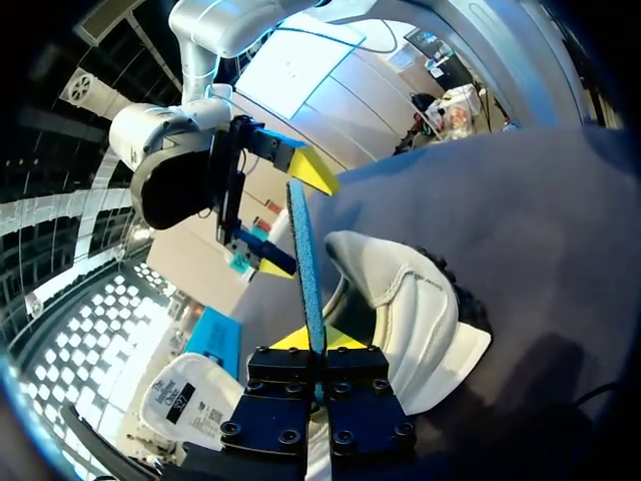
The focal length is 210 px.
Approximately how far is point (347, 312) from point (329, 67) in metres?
1.88

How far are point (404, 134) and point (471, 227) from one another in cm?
256.7

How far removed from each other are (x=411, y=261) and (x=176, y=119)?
27.2 centimetres

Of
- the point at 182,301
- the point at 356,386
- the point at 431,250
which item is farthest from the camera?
the point at 182,301

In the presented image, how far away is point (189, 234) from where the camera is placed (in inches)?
83.26

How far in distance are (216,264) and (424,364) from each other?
2523 mm

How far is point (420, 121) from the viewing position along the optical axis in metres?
1.97

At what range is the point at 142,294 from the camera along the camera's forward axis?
3602mm

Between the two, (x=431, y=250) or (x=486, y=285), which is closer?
(x=486, y=285)

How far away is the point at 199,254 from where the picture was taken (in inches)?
86.56

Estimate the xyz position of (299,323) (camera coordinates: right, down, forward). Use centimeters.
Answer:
(-3.3, 13.5, 34.9)

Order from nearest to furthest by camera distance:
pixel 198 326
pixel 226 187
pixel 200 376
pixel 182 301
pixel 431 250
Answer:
pixel 200 376 < pixel 226 187 < pixel 431 250 < pixel 198 326 < pixel 182 301

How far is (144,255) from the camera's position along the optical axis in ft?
13.67

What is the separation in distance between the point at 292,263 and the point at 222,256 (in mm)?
2340

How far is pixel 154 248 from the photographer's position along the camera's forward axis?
203.7cm

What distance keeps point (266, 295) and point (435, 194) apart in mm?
532

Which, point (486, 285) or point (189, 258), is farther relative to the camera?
point (189, 258)

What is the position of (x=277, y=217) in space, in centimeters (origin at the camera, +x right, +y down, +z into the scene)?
(-36.7, -24.5, 185.7)

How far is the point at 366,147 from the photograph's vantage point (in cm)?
212.5

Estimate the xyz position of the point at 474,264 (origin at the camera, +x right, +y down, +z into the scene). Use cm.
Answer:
(13.5, 1.6, 14.8)

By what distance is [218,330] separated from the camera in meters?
0.56

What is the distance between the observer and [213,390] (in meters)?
0.12

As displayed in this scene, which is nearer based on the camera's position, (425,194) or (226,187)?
(226,187)
